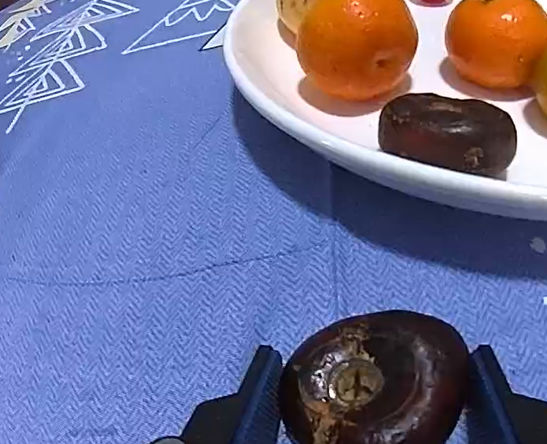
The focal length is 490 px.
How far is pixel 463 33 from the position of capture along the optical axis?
16.7cm

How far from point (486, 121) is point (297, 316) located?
80mm

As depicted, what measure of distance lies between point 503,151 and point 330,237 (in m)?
0.061

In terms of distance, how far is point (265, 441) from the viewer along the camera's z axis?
102 mm

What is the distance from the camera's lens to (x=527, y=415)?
7.9 cm

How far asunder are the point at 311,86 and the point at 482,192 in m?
0.106

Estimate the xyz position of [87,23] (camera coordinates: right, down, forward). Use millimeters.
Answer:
(-157, -159, 352)

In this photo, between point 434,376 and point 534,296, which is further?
point 534,296

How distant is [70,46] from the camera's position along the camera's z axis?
0.327 meters

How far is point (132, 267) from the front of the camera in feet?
0.547

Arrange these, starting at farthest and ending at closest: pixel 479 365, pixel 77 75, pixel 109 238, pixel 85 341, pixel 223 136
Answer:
pixel 77 75 > pixel 223 136 > pixel 109 238 > pixel 85 341 > pixel 479 365

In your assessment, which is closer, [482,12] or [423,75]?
[482,12]

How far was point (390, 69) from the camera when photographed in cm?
16.9

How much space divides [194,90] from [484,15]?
14.2 cm

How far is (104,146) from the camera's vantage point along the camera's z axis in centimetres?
22.3

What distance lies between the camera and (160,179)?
0.196 m

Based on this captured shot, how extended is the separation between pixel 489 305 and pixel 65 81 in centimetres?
28.1

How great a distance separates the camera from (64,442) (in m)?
0.127

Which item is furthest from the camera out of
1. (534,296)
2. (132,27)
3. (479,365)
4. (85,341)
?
(132,27)

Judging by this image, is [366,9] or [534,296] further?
[366,9]

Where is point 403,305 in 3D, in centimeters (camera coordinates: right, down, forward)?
(3.7, 2.4, 13.4)

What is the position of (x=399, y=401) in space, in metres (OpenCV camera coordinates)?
(0.026, 0.039, 0.098)

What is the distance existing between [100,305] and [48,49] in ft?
0.886
